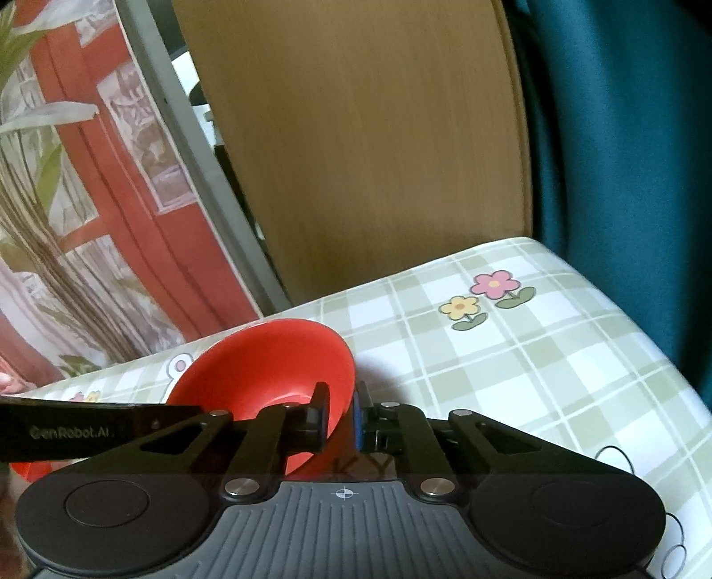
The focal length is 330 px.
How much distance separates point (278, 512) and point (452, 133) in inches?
12.18

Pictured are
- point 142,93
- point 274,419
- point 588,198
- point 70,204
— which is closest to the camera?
point 274,419

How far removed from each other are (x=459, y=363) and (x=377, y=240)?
18.0 cm

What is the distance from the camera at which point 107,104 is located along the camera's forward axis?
198 mm

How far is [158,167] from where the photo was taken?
248mm

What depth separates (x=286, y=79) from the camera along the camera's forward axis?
0.244m

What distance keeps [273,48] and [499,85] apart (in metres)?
0.204

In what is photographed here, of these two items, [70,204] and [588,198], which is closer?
[588,198]

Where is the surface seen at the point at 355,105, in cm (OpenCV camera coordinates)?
(1.4, -18.2, 25.6)

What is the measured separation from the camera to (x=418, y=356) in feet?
0.730

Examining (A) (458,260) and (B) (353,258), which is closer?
(A) (458,260)

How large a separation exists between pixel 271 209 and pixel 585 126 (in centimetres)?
31.7

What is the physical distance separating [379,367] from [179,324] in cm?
25.5

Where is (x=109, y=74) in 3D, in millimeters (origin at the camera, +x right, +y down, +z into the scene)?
(-200, -205, 181)

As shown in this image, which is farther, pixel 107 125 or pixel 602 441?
pixel 107 125

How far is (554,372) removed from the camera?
6.82 inches

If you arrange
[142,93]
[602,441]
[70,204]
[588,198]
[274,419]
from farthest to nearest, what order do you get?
1. [70,204]
2. [588,198]
3. [142,93]
4. [602,441]
5. [274,419]

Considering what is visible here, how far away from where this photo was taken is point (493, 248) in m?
0.300

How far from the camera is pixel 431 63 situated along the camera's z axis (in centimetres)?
22.1

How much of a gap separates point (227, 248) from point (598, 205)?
34.7 centimetres

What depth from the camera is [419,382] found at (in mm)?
205

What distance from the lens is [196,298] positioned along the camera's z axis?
335 millimetres

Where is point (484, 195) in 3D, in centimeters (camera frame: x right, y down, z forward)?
(14.3, -11.3, 29.4)
